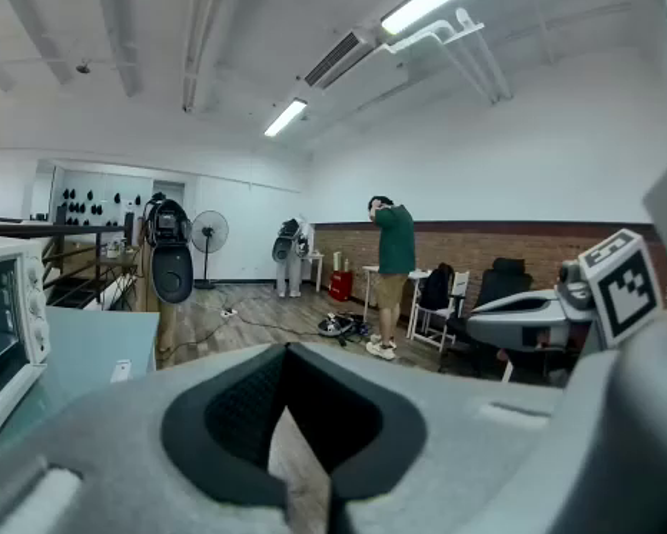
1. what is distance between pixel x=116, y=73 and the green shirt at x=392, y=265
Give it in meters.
about 4.902 meters
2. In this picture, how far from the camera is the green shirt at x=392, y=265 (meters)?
about 2.058 meters
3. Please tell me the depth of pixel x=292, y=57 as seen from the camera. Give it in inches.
about 78.6 inches
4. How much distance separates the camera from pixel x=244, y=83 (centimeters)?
about 240.7 centimeters
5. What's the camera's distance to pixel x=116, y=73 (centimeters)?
about 144.5 centimeters
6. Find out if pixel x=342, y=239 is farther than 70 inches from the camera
yes
